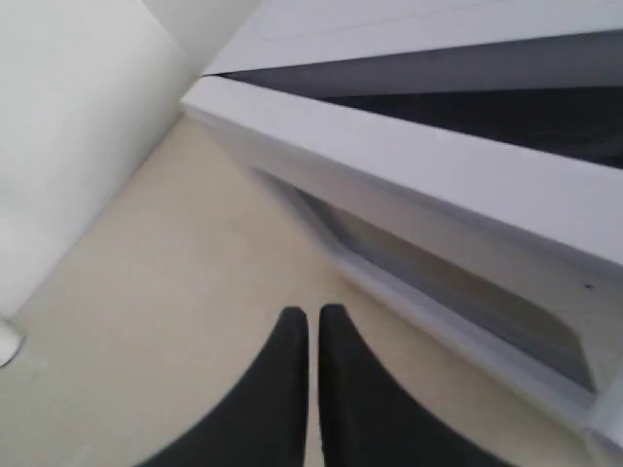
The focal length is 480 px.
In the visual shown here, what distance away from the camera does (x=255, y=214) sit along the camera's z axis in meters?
0.67

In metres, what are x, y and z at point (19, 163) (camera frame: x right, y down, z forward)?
(-0.450, -0.077, 0.753)

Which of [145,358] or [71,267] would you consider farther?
[71,267]

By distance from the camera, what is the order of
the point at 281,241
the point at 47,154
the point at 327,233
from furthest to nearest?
the point at 47,154, the point at 281,241, the point at 327,233

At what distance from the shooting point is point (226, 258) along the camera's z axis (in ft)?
2.10

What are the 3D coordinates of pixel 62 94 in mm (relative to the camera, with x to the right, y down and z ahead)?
(-399, -192, 784)

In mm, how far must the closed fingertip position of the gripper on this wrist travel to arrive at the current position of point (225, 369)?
430

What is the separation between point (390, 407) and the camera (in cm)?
7.4

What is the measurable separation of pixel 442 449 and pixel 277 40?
0.33 m

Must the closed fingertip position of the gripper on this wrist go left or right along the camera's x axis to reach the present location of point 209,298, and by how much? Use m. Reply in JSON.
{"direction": "left", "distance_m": 0.125}

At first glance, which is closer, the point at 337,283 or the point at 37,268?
the point at 337,283

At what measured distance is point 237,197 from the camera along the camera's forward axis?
0.72 m

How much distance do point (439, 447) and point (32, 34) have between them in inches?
33.86

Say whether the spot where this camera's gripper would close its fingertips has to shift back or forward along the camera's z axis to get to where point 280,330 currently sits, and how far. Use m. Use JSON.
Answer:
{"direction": "back", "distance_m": 0.020}

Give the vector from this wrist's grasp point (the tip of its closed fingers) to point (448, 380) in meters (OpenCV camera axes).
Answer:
(0.114, 0.105, 0.274)

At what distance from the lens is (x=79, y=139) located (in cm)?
81.6

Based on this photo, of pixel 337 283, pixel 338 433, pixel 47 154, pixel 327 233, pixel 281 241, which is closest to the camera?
pixel 338 433

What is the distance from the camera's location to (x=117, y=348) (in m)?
0.64

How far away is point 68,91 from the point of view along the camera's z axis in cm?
79.0

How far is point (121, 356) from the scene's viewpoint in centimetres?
62.7

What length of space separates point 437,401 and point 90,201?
689mm

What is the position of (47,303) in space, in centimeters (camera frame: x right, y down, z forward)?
(-44.9, 15.4, 83.0)

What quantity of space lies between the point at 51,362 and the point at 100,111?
16.36 inches

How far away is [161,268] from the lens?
708 mm

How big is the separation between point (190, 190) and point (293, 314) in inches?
28.56

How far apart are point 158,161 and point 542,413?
802 mm

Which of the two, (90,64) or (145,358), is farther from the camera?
(90,64)
